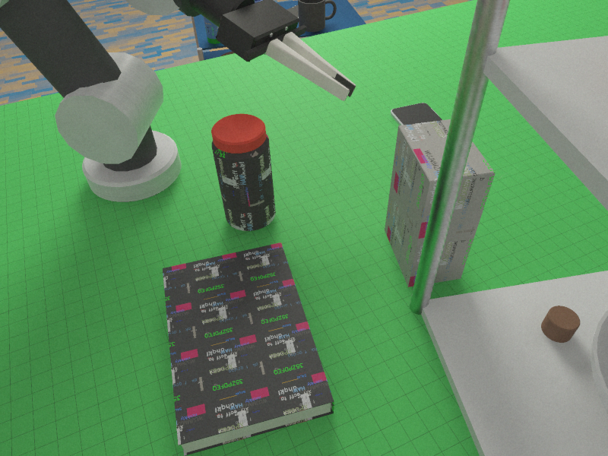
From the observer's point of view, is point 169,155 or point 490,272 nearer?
point 490,272

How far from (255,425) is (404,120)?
53.6cm

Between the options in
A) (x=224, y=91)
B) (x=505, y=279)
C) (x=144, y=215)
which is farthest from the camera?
(x=224, y=91)

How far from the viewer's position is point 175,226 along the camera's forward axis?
0.636 m

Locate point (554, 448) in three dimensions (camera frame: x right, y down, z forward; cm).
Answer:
(21.6, 19.0, 41.6)

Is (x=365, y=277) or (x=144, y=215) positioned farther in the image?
(x=144, y=215)

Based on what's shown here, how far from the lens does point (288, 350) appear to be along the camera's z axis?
1.553 ft

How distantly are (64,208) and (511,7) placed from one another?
3.396ft

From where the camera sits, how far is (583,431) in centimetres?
42.5

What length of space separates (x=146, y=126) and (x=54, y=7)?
0.162 metres

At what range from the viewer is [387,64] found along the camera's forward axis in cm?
93.0

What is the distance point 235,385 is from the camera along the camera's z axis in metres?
0.449

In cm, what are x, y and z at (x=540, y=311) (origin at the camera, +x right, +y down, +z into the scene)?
(25.2, 8.9, 51.4)

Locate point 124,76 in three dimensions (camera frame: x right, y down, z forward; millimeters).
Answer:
(-226, -191, 608)

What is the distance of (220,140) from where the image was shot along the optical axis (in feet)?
1.739

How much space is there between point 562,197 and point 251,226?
1.381ft

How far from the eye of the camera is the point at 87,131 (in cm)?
60.0

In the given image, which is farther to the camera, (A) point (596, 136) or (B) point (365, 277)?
(B) point (365, 277)

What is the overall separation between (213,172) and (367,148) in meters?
0.236

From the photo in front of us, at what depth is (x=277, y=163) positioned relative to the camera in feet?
2.373

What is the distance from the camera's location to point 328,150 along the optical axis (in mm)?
744

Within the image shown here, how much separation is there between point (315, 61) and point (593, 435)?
19.32 inches

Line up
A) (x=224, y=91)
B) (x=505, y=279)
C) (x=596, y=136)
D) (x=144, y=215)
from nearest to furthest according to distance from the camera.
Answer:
(x=596, y=136) < (x=505, y=279) < (x=144, y=215) < (x=224, y=91)
